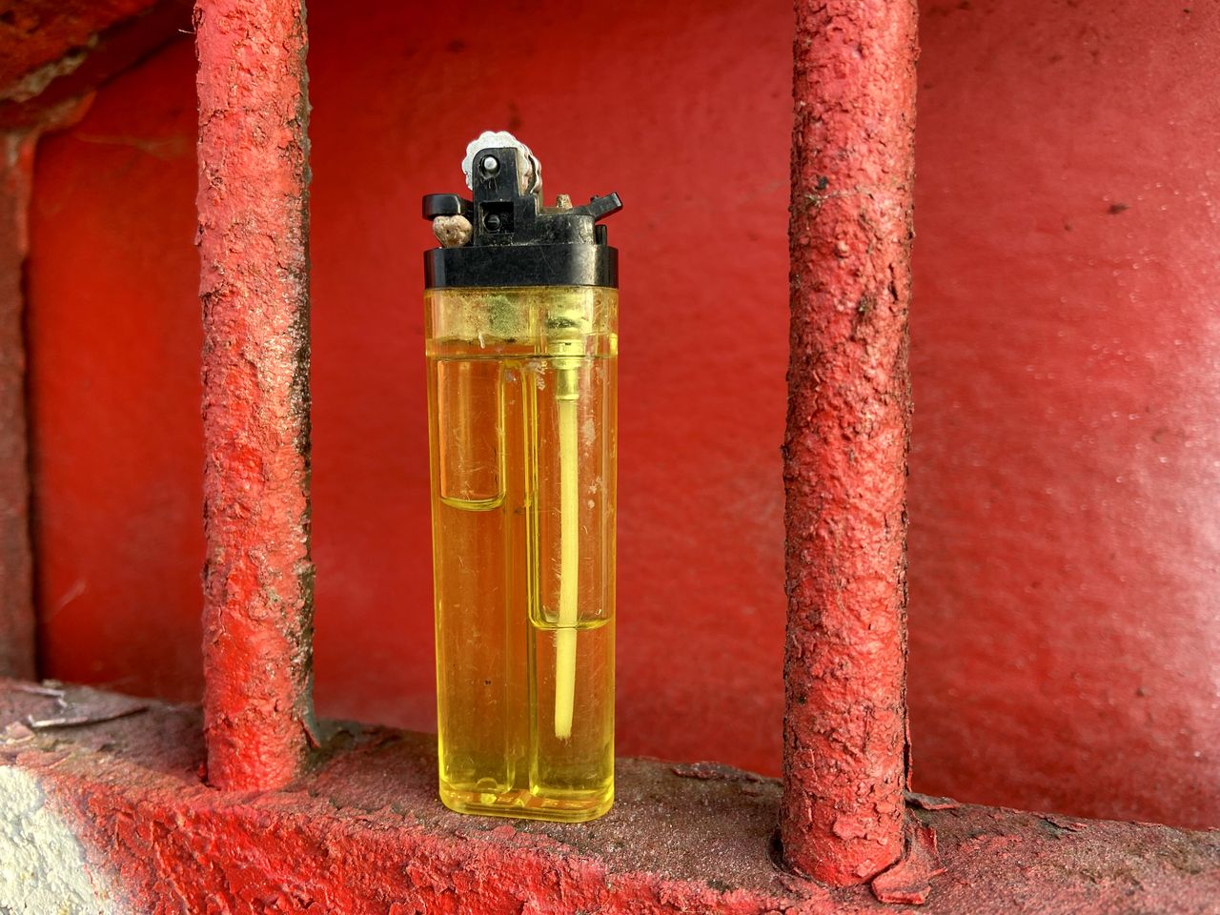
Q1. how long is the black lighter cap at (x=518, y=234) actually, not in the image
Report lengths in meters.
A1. ~0.023 m

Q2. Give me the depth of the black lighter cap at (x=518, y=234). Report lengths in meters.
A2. ~0.172 m

